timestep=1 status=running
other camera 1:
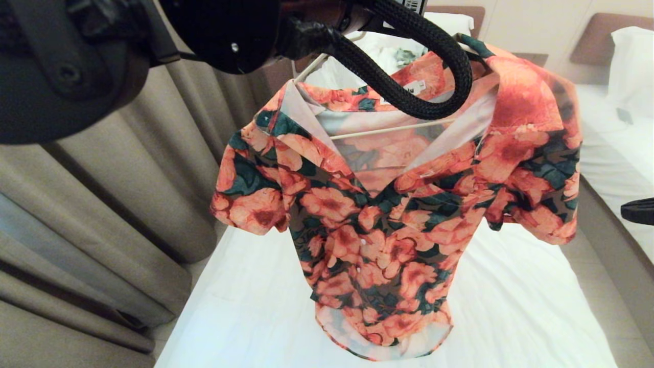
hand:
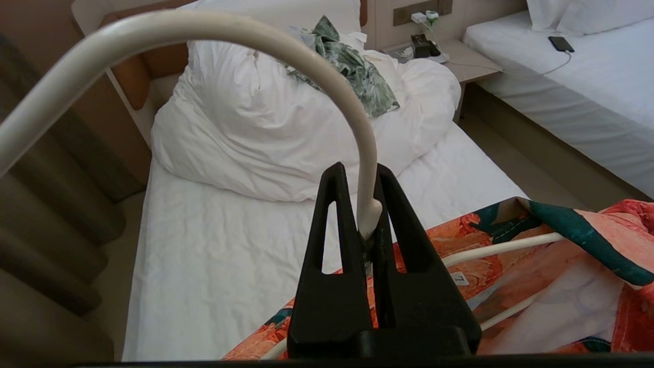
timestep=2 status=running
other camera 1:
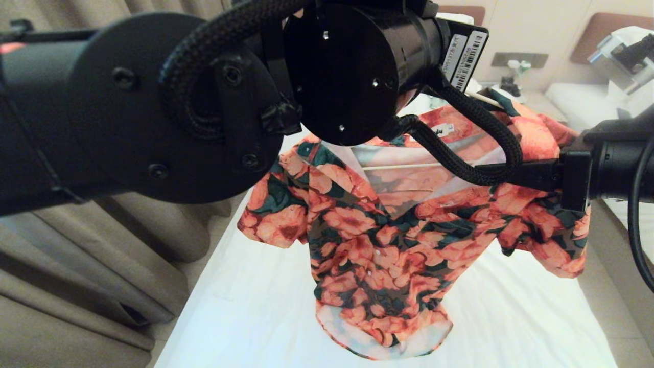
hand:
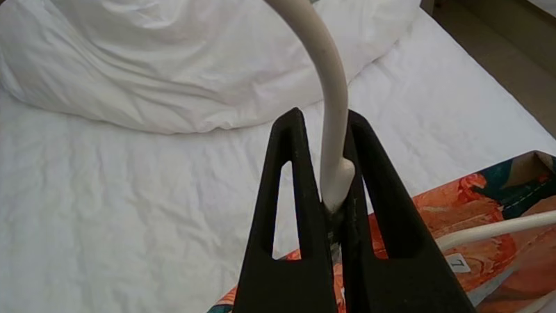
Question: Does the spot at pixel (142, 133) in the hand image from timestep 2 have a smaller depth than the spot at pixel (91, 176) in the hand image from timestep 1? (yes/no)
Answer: Yes

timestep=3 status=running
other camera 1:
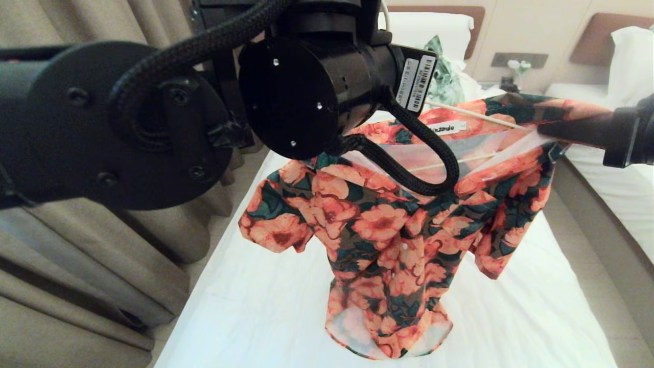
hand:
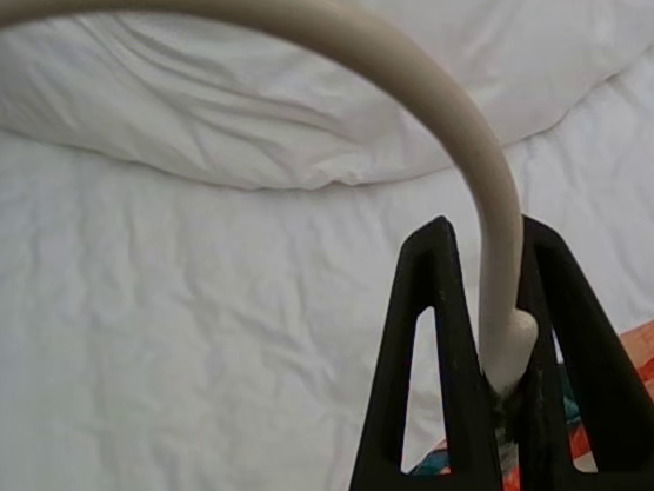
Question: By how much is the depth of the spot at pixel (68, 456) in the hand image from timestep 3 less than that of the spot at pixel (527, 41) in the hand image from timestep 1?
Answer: 0.883 metres

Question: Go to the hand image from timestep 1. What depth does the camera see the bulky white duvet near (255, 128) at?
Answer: ~0.964 metres

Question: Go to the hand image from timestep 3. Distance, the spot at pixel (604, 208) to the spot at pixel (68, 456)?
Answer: ~0.671 metres

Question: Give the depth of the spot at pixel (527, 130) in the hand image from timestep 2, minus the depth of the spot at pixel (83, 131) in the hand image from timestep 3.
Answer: -0.176 metres

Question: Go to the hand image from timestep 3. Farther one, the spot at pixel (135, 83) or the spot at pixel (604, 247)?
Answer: The spot at pixel (135, 83)

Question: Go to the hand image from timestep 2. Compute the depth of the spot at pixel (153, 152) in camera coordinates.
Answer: ~1.018 metres

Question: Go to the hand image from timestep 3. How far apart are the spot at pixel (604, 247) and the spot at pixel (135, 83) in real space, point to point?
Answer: ~0.626 metres

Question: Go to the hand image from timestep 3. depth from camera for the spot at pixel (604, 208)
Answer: ~0.908 metres

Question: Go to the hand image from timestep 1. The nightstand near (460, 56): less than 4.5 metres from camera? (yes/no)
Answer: Yes

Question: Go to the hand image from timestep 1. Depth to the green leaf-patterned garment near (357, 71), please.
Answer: ~0.982 metres

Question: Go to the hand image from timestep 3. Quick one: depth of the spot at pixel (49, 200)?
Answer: ~1.104 metres

